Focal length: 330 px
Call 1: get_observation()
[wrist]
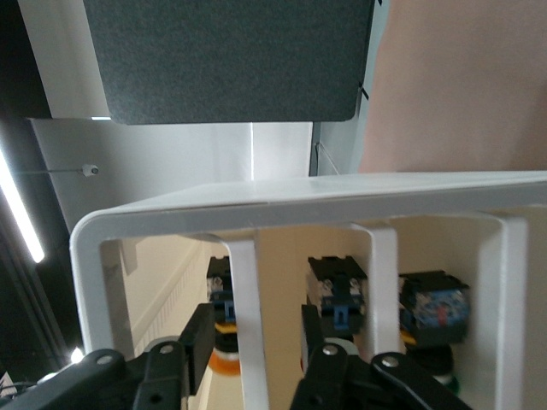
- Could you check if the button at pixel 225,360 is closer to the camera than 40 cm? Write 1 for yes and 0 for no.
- 1
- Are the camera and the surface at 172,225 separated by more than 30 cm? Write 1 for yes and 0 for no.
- 0
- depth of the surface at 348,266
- ~20.2 cm.
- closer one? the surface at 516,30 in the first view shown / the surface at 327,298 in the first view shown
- The surface at 327,298 in the first view shown.
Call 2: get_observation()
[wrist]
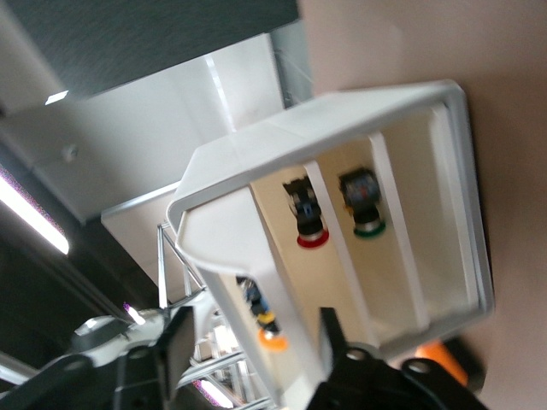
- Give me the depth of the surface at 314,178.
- ~30.8 cm.
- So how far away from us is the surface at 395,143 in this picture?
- ~34.3 cm.
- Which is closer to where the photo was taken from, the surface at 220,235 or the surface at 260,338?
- The surface at 220,235.
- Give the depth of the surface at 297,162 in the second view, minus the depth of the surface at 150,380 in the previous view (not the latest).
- 20.3 cm.
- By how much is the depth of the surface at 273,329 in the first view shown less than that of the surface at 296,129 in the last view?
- 13.2 cm.
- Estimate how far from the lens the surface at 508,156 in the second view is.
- ~28.8 cm.
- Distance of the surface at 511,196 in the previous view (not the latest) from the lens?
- ~15.3 cm.
